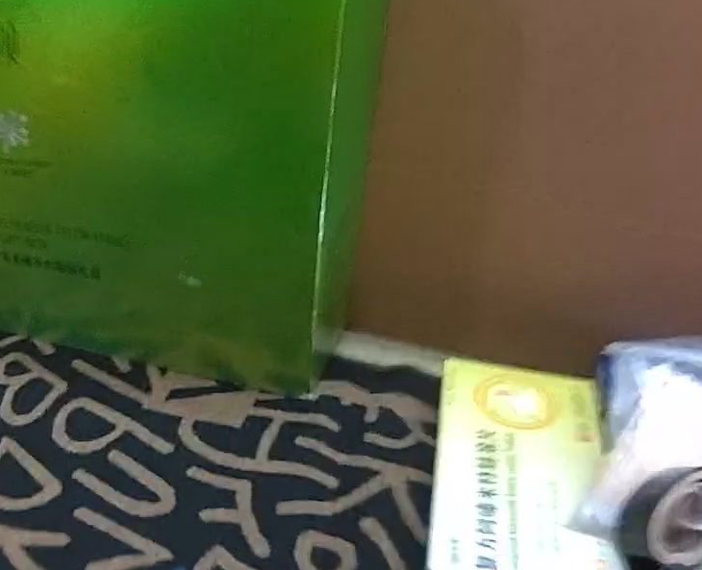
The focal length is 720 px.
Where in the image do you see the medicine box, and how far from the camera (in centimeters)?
[513, 503], 23.4 centimeters

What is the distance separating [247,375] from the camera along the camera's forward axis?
0.312 metres

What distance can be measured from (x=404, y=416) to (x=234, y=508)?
0.293ft

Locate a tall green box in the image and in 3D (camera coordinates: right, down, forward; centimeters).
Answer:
[100,157], at (-10.1, -5.4, 27.4)

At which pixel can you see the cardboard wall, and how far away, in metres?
(658, 61), 0.270 metres

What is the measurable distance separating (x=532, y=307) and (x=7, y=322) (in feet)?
0.851

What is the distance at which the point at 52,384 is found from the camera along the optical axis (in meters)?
0.301

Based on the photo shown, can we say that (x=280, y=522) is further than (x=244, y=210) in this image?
No

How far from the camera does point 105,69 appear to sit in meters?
0.255

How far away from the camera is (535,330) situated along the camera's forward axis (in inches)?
13.41

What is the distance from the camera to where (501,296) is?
338 millimetres

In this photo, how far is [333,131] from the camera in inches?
9.94

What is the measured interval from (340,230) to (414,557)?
139 millimetres

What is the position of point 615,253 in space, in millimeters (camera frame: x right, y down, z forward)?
(120, -17, 312)

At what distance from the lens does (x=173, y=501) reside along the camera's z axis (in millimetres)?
249

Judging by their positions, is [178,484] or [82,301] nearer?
[178,484]

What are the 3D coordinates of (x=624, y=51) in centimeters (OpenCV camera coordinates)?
(11.0, -10.1, 27.3)

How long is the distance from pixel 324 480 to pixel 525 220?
147 mm

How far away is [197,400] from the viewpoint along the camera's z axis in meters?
0.303

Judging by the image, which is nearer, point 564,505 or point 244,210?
point 564,505
